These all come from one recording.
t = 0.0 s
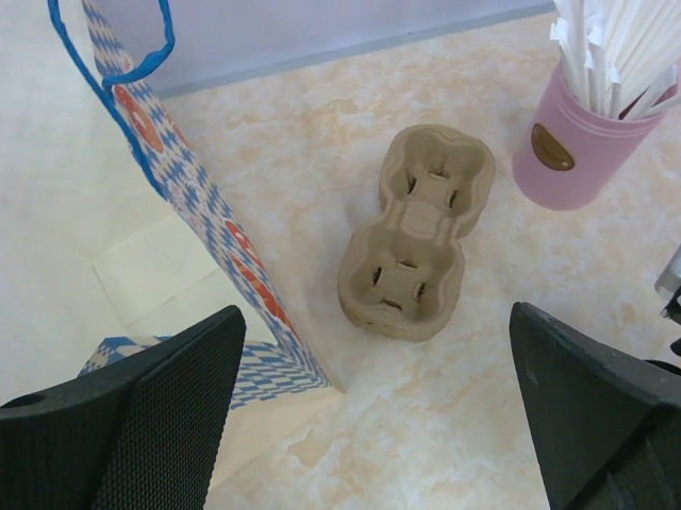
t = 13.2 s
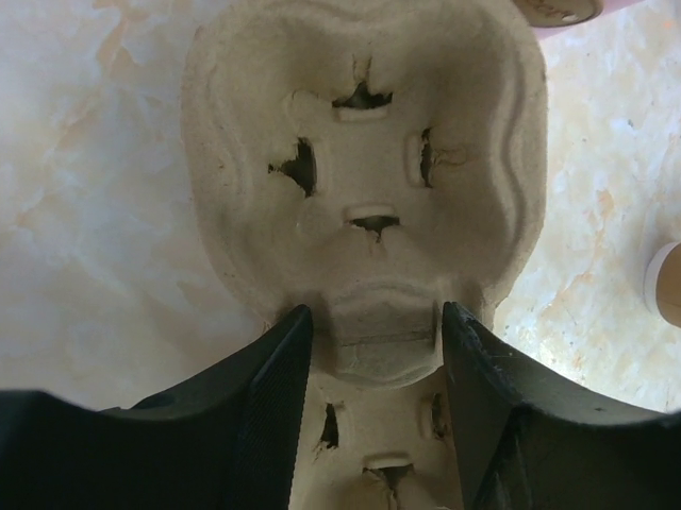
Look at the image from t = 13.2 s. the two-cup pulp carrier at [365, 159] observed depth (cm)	17
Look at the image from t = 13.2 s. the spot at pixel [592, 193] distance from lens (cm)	30
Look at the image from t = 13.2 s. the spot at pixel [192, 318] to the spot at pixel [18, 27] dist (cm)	14
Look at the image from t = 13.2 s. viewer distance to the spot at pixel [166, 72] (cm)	21
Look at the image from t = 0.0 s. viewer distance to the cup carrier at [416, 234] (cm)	42
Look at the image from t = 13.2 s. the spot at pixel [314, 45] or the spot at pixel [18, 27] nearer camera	spot at pixel [314, 45]
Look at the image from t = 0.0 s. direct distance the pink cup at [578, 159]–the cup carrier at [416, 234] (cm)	17
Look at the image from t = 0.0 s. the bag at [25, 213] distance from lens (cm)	41
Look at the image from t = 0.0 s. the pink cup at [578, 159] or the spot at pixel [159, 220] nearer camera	pink cup at [578, 159]
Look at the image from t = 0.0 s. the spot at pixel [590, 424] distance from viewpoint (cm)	9
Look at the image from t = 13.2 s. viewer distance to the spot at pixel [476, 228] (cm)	15
